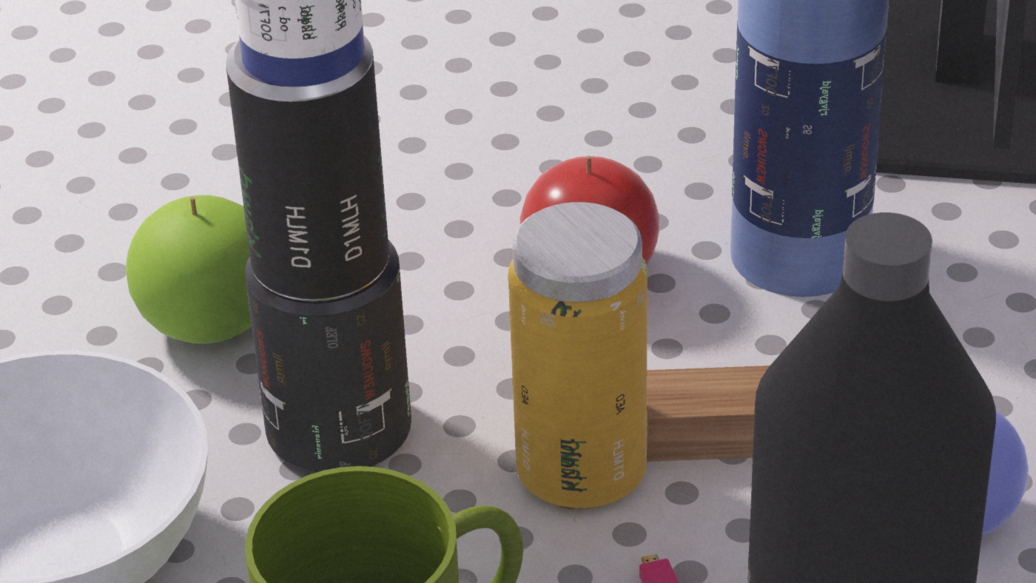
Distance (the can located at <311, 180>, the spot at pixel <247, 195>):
1.6 inches.
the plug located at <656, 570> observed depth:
45.5 inches.
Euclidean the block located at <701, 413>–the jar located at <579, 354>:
4.1 inches.
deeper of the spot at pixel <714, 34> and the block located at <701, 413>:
The spot at pixel <714, 34>.
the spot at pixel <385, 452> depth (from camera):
48.2 inches.
